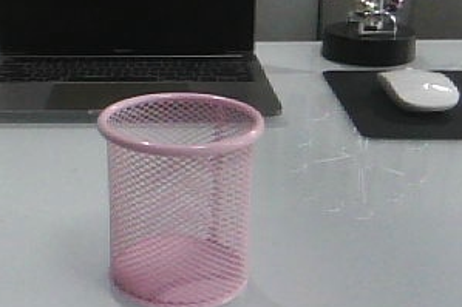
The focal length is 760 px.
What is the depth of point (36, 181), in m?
0.57
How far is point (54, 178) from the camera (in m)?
0.58
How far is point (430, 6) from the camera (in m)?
1.06
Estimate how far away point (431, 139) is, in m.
0.65
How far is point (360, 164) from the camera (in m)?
0.60
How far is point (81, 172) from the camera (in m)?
0.59
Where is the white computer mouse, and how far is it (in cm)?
(421, 90), 69.2 cm
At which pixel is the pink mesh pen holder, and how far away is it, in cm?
(181, 164), 37.9 cm
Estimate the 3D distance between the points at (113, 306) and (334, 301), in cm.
12.3
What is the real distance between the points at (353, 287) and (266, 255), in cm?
5.8
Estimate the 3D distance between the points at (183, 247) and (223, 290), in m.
0.04
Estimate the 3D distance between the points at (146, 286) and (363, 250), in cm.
15.0
